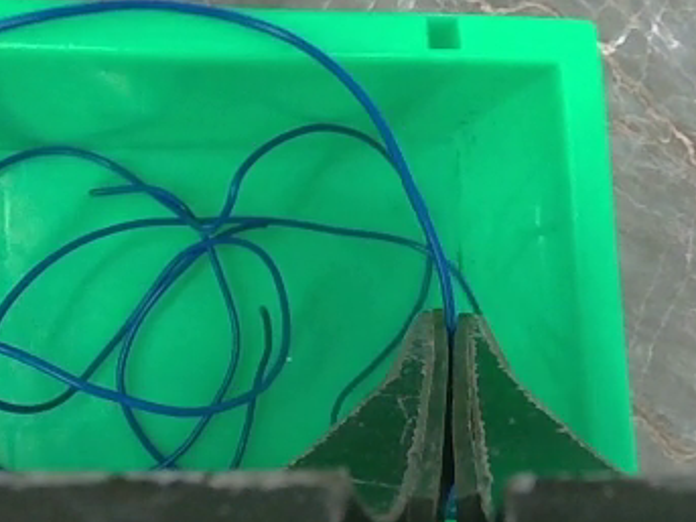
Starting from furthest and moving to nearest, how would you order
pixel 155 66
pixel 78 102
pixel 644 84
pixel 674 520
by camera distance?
pixel 644 84
pixel 78 102
pixel 155 66
pixel 674 520

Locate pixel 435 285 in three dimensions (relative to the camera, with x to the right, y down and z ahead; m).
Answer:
(0.026, 0.007, 0.230)

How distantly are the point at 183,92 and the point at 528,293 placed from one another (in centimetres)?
8.7

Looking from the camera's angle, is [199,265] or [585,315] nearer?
[585,315]

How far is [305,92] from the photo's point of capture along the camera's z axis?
0.171 metres

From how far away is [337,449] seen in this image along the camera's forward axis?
0.088 metres

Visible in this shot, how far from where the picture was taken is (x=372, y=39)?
153mm

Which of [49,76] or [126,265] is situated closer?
[49,76]

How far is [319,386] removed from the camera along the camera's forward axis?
0.223 metres

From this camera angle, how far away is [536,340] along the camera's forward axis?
175 millimetres

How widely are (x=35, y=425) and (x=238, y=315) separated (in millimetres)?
55

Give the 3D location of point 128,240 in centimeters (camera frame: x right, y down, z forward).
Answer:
(-5.6, -0.6, 21.7)

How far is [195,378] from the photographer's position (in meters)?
0.218

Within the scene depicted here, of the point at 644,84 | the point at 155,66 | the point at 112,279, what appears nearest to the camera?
the point at 155,66

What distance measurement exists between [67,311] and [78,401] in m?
0.023

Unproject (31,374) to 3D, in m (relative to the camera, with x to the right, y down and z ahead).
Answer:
(-0.078, 0.028, 0.211)

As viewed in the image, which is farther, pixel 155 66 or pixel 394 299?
pixel 394 299

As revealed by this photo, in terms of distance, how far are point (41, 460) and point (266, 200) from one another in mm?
86

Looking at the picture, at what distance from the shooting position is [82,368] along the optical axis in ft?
0.701

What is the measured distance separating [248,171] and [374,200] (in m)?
0.036

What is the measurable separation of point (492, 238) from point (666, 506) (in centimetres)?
17.2

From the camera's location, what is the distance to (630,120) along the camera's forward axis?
250 mm

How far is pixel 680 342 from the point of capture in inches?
9.78
